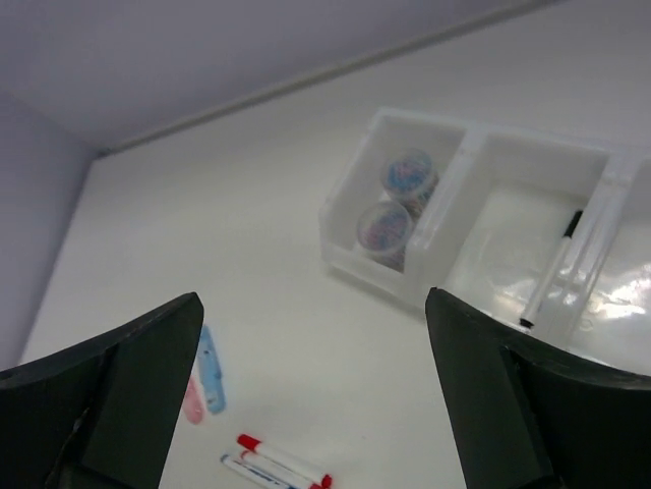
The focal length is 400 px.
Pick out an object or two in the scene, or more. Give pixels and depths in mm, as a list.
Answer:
- divided plastic tray (488,229): 410 mm

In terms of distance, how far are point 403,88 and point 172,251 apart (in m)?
0.429

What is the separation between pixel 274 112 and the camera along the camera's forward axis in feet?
2.168

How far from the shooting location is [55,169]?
85.1 centimetres

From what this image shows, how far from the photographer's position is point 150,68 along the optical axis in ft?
2.331

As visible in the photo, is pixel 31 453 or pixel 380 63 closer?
pixel 31 453

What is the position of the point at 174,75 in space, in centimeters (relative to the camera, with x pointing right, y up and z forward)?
(-27.7, 31.0, 72.1)

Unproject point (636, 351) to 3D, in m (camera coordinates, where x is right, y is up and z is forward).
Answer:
(0.245, -0.083, 0.315)

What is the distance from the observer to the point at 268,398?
45.9 centimetres

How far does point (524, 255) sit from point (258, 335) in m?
0.315

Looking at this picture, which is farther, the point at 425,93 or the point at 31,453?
the point at 425,93

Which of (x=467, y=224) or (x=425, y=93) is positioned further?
(x=425, y=93)

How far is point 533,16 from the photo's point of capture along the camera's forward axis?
49.0 centimetres

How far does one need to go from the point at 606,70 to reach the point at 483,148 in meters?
0.185

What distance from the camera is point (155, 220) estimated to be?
2.310 ft

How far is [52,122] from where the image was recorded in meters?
0.853

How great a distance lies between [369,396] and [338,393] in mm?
36

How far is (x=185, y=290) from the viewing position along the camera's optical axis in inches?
23.41
